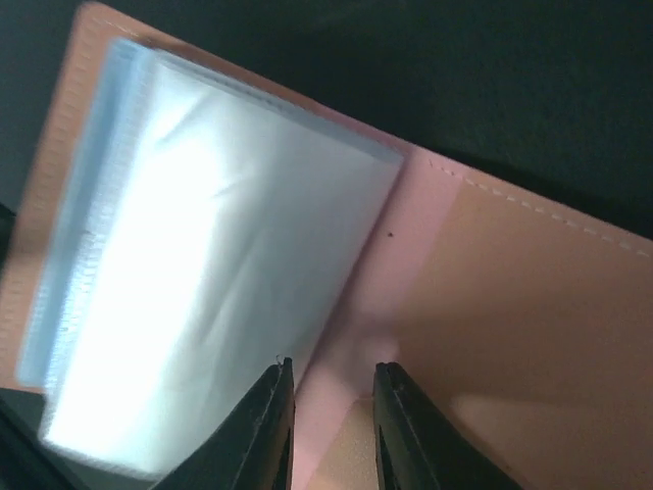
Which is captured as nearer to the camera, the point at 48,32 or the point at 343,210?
the point at 343,210

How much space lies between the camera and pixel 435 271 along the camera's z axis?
0.314 ft

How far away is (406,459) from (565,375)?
42 mm

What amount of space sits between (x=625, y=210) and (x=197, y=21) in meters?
0.14

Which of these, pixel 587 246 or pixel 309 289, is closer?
pixel 587 246

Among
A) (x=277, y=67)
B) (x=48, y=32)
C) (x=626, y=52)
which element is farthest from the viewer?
(x=48, y=32)

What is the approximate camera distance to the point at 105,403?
10.3cm

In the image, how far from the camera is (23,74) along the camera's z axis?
8.04 inches

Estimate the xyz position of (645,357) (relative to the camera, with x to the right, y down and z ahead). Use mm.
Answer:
(63, 22, 77)

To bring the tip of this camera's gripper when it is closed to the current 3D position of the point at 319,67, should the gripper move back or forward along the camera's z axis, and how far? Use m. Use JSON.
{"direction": "forward", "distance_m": 0.018}

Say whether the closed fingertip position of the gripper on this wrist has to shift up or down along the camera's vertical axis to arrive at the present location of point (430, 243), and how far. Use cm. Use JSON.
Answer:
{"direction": "up", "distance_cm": 3.4}

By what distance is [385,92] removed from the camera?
104mm

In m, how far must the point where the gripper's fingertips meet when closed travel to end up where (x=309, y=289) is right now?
0.02

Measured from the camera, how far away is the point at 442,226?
0.10 metres

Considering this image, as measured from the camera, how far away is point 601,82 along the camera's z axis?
8.0 centimetres

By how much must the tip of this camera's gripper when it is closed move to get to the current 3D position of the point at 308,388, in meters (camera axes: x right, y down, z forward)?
(-0.007, 0.007, 0.018)

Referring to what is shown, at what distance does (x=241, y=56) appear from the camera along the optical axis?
129 mm

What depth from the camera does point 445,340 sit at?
95 millimetres

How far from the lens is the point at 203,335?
10.0 cm

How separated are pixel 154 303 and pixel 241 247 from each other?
0.085 feet

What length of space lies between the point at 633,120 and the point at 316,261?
0.07 m

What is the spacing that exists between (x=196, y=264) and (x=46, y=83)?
16.6 centimetres

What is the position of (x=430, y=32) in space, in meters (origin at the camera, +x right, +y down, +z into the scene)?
(0.027, -0.053, 0.098)

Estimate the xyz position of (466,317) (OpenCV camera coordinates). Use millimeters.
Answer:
(34, 17, 93)

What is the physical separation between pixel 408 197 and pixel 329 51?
0.162 ft

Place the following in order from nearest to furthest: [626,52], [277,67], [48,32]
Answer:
[626,52], [277,67], [48,32]

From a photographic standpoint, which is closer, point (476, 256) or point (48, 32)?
point (476, 256)
